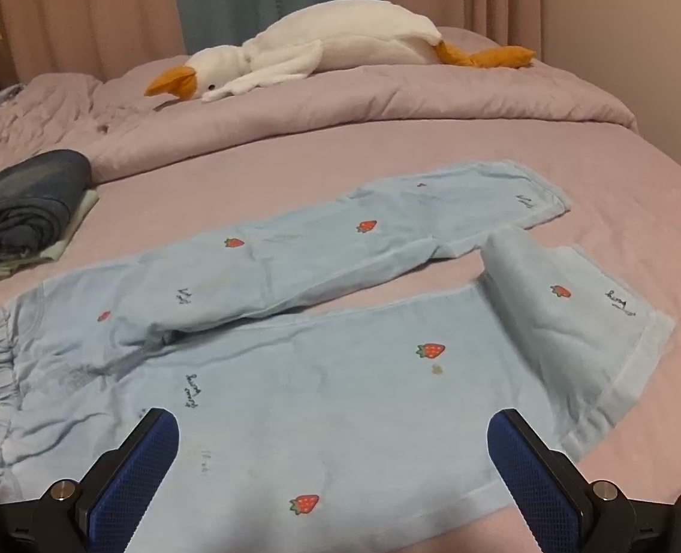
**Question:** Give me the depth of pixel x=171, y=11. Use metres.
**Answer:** roughly 1.052 m

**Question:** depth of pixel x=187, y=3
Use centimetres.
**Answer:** roughly 104.8 cm

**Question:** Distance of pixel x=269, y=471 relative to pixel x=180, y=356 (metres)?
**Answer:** roughly 0.129 m

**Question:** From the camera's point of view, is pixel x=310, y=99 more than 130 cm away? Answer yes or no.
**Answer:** no

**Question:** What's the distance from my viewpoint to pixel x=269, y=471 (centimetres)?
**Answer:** roughly 20.9 cm

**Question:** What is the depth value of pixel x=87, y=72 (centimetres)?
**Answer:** roughly 108.9 cm

